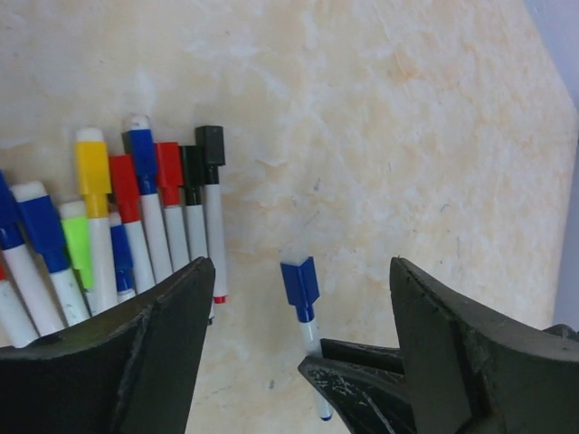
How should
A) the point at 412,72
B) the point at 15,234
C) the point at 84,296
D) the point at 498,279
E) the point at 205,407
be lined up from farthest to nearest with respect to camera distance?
1. the point at 498,279
2. the point at 412,72
3. the point at 205,407
4. the point at 84,296
5. the point at 15,234

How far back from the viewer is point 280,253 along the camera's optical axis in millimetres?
271

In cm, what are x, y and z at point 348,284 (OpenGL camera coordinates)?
(4.8, -5.5, -31.8)

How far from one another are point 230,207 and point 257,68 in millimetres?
93

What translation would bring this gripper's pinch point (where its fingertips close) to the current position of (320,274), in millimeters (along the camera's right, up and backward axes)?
(20, -24, -148)

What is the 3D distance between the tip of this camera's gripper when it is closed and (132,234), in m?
0.097

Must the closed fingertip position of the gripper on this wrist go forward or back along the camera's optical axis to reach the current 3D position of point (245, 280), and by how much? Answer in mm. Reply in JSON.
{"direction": "forward", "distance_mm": 104}

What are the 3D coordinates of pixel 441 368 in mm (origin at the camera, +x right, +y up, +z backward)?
(38, -38, -95)

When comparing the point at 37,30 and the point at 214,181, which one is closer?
the point at 37,30

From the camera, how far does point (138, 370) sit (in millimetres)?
83

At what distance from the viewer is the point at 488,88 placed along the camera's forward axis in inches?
18.42

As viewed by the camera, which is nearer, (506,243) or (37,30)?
(37,30)

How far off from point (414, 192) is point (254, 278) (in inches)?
7.69

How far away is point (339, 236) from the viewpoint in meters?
0.308

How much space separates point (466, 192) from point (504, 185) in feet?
0.346

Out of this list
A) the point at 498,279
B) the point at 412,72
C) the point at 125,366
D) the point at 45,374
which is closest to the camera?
the point at 45,374

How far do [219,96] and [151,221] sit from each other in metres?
0.087

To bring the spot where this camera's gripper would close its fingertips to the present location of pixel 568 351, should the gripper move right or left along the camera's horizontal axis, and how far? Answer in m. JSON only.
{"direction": "right", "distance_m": 0.042}

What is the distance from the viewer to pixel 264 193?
0.261 m

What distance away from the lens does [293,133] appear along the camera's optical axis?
0.275m

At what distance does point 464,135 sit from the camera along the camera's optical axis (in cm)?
43.4

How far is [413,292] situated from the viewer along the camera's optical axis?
11.8 cm

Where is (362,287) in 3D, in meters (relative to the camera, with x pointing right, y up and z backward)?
(0.062, -0.060, -0.328)

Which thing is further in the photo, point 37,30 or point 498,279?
point 498,279

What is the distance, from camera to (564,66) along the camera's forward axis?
2.059 feet

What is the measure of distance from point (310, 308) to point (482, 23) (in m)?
0.436
